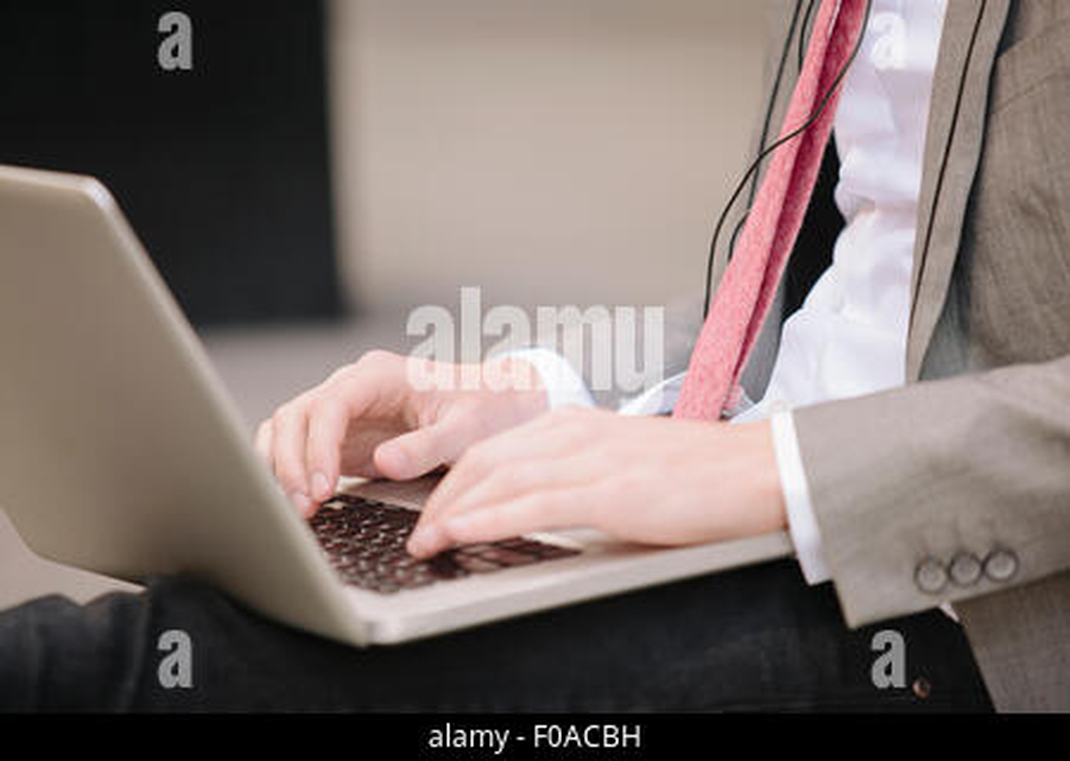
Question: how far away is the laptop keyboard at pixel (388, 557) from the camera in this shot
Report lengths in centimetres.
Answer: 100.0 cm

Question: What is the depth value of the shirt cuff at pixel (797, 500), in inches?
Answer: 37.9 in

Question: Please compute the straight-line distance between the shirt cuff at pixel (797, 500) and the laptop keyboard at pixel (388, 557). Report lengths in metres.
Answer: 0.215 m

